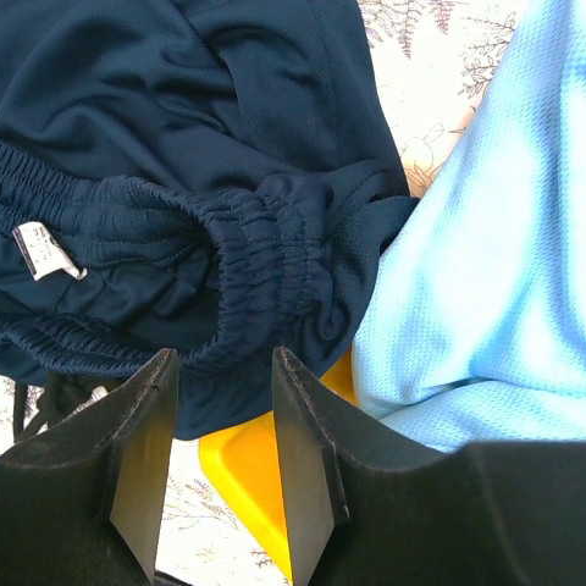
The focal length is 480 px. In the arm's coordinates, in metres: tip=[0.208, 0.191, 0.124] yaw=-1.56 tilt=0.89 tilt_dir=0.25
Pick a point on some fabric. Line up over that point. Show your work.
Fabric: at (487, 338)
Where the gripper would land: (240, 352)
Error right in the image ≈ 0.084 m
Error up in the image ≈ 0.003 m
Image right, in the arm's axes = (cos(yaw), sin(yaw)) = (cos(-1.56), sin(-1.56)) = (0.011, -1.000)
Image up, in the arm's axes = (-sin(yaw), cos(yaw)) = (1.000, 0.011)
Move = error right · image right + error up · image up = 0.084 · (0.011, -1.000) + 0.003 · (1.000, 0.011) = (0.004, -0.084) m
New position = tip + move = (0.208, 0.191) + (0.004, -0.084) = (0.212, 0.107) m
Length of the move = √(0.004² + (-0.084)²) = 0.084 m
Lined up already (within 0.02 m)? 0.084 ≥ 0.02, so no
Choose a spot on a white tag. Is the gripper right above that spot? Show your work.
White tag: at (45, 256)
Where the gripper would land: (240, 352)
Error right in the image ≈ -0.124 m
Error up in the image ≈ 0.039 m
Image right, in the arm's axes = (cos(yaw), sin(yaw)) = (cos(-1.56), sin(-1.56)) = (0.011, -1.000)
Image up, in the arm's axes = (-sin(yaw), cos(yaw)) = (1.000, 0.011)
Move = error right · image right + error up · image up = -0.124 · (0.011, -1.000) + 0.039 · (1.000, 0.011) = (0.038, 0.124) m
New position = tip + move = (0.208, 0.191) + (0.038, 0.124) = (0.246, 0.315) m
Length of the move = √(0.038² + 0.124²) = 0.130 m
Lined up (within 0.02 m)? 0.130 ≥ 0.02, so no
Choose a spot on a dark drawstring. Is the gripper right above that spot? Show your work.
Dark drawstring: at (66, 391)
Where the gripper would land: (240, 352)
Error right in the image ≈ -0.123 m
Error up in the image ≈ -0.036 m
Image right, in the arm's axes = (cos(yaw), sin(yaw)) = (cos(-1.56), sin(-1.56)) = (0.011, -1.000)
Image up, in the arm's axes = (-sin(yaw), cos(yaw)) = (1.000, 0.011)
Move = error right · image right + error up · image up = -0.123 · (0.011, -1.000) + (-0.036) · (1.000, 0.011) = (-0.037, 0.123) m
New position = tip + move = (0.208, 0.191) + (-0.037, 0.123) = (0.171, 0.314) m
Length of the move = √((-0.037)² + 0.123²) = 0.128 m
Lined up (within 0.02 m)? 0.128 ≥ 0.02, so no
